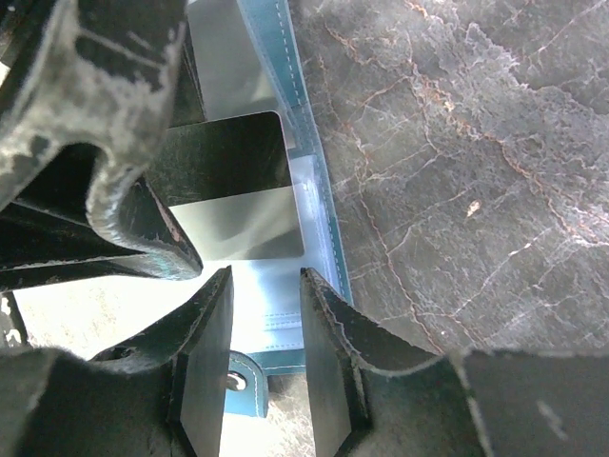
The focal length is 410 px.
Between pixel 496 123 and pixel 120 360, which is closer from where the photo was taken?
pixel 120 360

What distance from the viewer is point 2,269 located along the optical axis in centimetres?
9.4

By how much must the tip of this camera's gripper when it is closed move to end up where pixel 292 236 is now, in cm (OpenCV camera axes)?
(0.9, -1.4, 0.7)

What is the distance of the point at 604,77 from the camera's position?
0.431 ft

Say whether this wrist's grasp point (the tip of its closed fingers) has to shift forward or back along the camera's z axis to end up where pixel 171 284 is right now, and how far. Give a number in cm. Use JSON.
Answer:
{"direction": "forward", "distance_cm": 3.1}

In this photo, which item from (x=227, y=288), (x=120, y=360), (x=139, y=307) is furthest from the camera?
(x=139, y=307)

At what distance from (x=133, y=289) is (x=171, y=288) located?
2.1 centimetres

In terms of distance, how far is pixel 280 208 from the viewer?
0.507ft

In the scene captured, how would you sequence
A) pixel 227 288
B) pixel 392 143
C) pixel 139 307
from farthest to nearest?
pixel 139 307
pixel 392 143
pixel 227 288

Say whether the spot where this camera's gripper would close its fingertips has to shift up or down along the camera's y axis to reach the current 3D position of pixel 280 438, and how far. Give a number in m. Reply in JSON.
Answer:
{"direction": "down", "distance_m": 0.071}

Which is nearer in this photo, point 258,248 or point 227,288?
point 227,288

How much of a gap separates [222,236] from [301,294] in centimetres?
4.0

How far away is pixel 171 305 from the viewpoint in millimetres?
181

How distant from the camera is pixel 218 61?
0.16m

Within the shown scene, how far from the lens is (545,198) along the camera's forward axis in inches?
5.44

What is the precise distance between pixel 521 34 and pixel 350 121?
0.194 feet

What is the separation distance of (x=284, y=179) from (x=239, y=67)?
1.98 inches

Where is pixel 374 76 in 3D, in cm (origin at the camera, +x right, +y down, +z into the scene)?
(2.5, -5.4, 15.0)

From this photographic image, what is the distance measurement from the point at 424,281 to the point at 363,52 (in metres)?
0.09

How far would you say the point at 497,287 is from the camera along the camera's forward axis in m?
0.14

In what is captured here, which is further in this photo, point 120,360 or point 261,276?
point 261,276

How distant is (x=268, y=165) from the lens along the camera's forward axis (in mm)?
152

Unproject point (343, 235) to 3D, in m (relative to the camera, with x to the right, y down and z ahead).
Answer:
(0.014, 0.003, 0.157)

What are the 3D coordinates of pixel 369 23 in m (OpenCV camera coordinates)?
(0.023, -0.073, 0.149)

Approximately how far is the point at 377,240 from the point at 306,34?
8.1cm

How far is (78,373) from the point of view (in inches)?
1.41

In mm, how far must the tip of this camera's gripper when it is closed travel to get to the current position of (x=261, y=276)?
13
